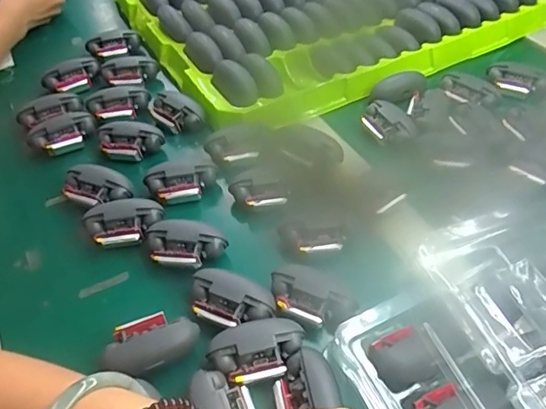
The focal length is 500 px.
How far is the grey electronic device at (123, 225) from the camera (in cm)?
41.6
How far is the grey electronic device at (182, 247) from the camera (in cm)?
40.1
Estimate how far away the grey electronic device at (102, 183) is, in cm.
44.5
